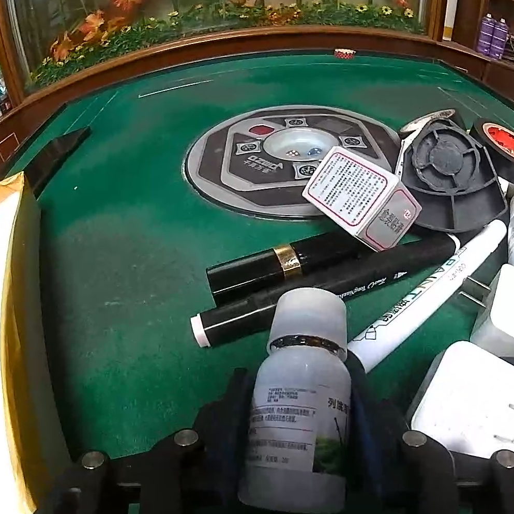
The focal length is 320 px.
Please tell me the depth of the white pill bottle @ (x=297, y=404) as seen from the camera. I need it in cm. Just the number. 8.9
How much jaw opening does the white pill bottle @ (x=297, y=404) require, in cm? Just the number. 3.1
